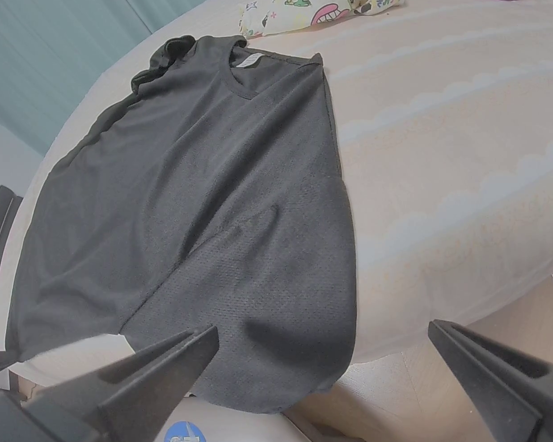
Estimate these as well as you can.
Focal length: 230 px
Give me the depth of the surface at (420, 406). I'd say 315 mm.
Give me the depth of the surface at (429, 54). I'd say 142 mm.
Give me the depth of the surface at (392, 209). I'd say 108 mm.
